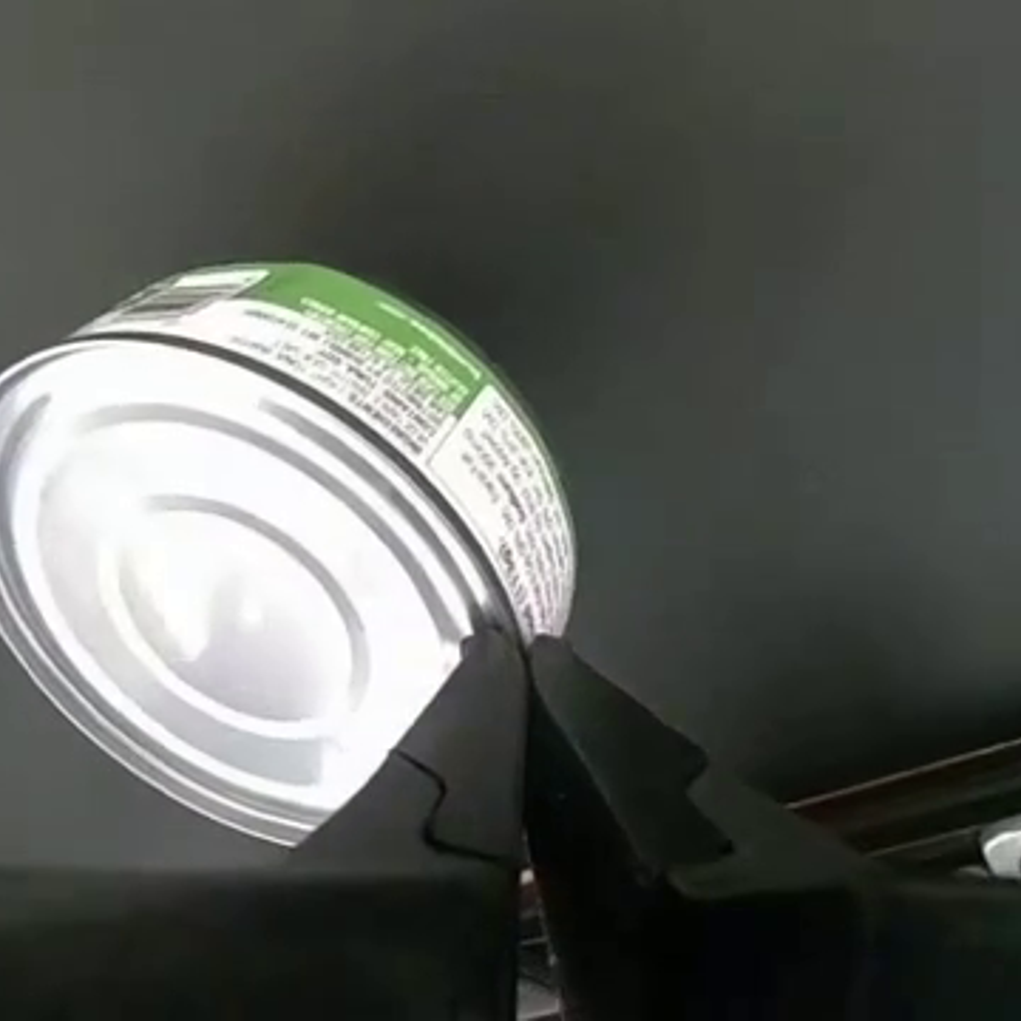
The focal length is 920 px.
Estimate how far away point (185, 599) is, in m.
0.12
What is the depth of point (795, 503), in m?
0.19
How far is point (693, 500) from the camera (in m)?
0.19
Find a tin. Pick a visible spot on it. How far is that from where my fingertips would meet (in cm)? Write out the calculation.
Where the fingertips would meet: pixel (534, 673), depth ~ 10.9 cm
Tin: pixel (256, 492), depth ~ 11.0 cm
Ahead = object depth - fingertip depth = 11.0 - 10.9 = 0.1 cm
Right of the fingertips ~ -3.3 cm
Down from the fingertips ~ -2.1 cm
Straight-line distance = sqrt(ahead**2 + right**2 + down**2) = sqrt(0.1**2 + (-3.3)**2 + (-2.1)**2) = 3.9 cm
